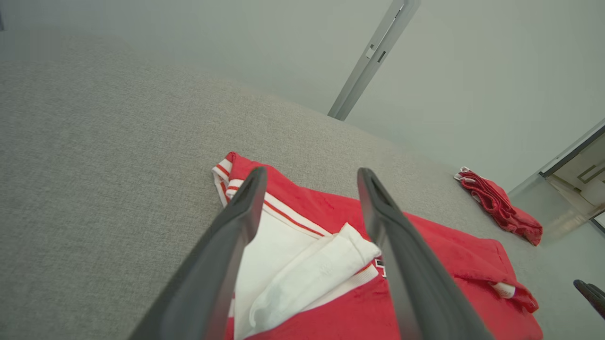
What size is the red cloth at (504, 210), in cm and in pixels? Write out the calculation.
Physical size: about 21.2 cm
Endpoints: (462, 171), (539, 242)
Apparent size = sqrt((539 - 462)^2 + (242 - 171)^2) = 105 px
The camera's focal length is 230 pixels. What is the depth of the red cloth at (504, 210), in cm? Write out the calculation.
Distance = focal length * physical size / apparent size = 230 * 21.2 / 105 = 46.4 cm
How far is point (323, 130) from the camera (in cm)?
41.5
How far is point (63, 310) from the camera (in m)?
0.126
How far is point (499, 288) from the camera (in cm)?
27.5
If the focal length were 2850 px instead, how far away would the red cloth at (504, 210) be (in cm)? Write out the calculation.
Distance = focal length * physical size / apparent size = 2850 * 21.2 / 105 = 575.4 cm
